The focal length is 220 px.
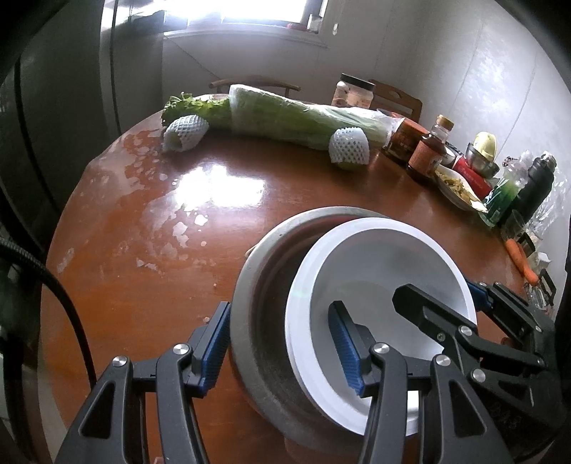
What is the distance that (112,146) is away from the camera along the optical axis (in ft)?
0.902

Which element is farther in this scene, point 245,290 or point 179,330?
point 179,330

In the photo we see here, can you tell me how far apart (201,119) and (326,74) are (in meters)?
1.174

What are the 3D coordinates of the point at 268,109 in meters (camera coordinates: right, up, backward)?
(-0.023, 0.212, -0.284)

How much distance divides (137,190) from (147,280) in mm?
132

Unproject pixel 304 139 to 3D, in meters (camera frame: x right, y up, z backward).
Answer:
(0.034, 0.182, -0.330)

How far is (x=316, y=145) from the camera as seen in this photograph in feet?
1.104

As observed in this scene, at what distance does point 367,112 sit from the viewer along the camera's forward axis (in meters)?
0.333

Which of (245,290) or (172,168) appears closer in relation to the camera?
(245,290)

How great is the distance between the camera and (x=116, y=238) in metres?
0.175

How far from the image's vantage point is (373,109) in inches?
38.65

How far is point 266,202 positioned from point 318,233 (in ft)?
0.409

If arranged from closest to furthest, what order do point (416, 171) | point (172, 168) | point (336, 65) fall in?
point (172, 168) < point (416, 171) < point (336, 65)

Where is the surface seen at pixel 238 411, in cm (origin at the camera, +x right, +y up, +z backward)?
(-3.1, -10.9, -11.6)

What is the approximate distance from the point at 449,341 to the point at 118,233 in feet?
0.897

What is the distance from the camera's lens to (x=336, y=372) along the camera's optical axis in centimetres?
10.8

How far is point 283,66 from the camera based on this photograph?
0.925 m

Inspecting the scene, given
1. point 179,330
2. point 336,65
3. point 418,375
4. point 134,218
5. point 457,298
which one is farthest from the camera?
point 336,65

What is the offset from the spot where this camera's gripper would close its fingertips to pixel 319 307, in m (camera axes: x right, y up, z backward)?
(0.021, 0.001, 0.008)

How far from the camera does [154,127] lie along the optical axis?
0.329 m

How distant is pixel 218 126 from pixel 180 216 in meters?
0.193

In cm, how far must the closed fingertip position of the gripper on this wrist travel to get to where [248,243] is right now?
8.9

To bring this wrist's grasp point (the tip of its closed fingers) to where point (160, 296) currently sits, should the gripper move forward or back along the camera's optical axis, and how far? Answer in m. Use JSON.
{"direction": "forward", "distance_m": 0.023}

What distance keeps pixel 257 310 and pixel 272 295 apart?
13 millimetres

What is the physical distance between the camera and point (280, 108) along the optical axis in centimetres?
28.3

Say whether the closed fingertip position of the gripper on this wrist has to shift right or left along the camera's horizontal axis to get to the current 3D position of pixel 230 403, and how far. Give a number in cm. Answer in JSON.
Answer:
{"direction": "left", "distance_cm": 3.6}

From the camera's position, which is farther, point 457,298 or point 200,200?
point 200,200
